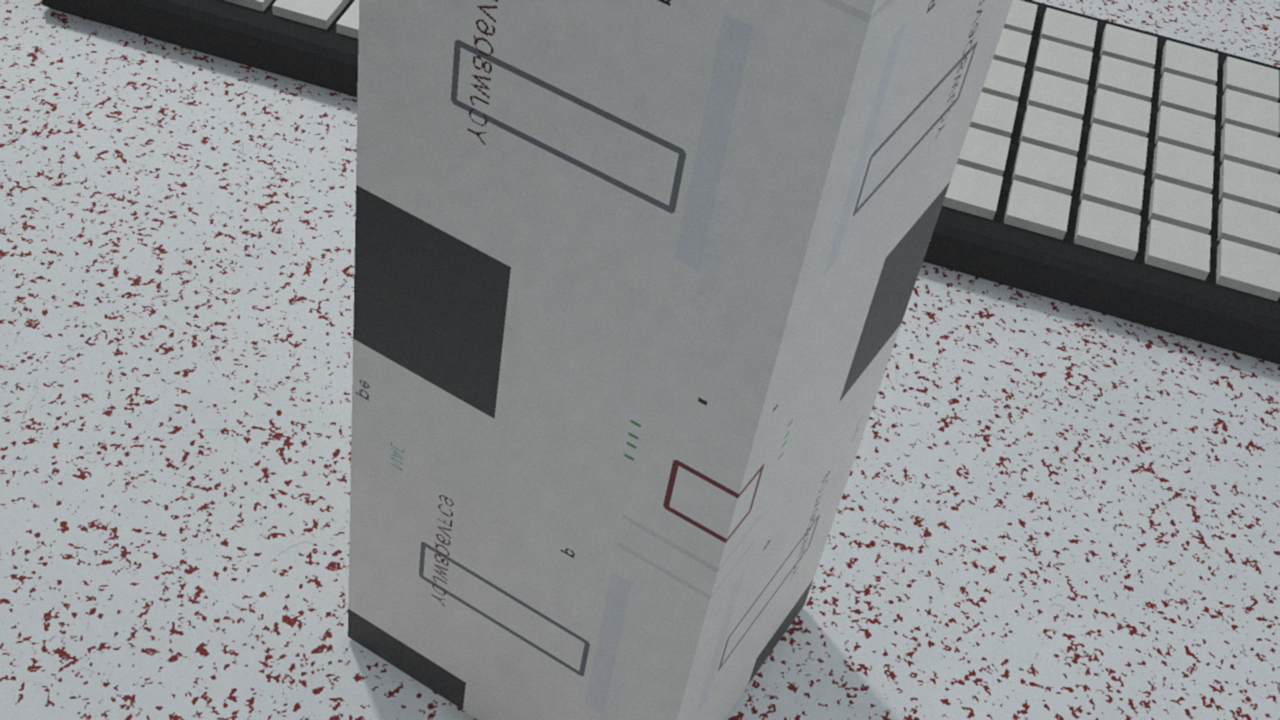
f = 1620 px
farther from viewpoint the spot at <574, 258> vs the spot at <916, 297>	the spot at <916, 297>
camera range to the spot at <516, 674>	30cm
the spot at <796, 611> depth from viewpoint	34cm
extra camera distance the spot at <349, 140> compared to the spot at <713, 159>	24cm
camera-to-spot at <1085, 314> distance	43cm
